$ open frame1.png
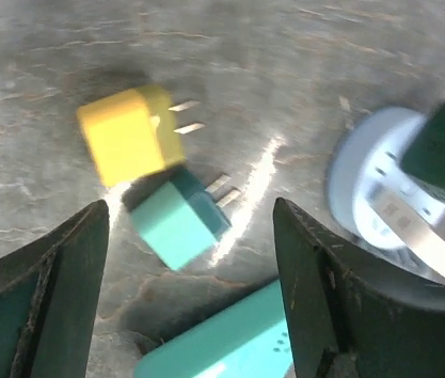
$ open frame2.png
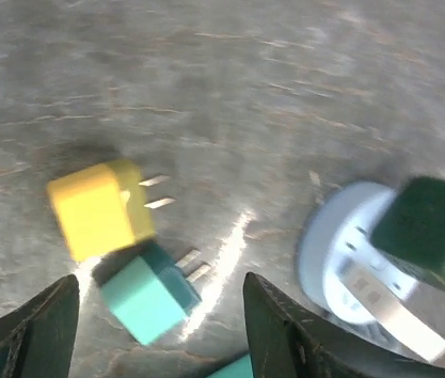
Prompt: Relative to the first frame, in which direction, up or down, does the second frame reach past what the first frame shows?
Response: Up.

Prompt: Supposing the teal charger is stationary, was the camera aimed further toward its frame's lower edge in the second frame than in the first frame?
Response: No.

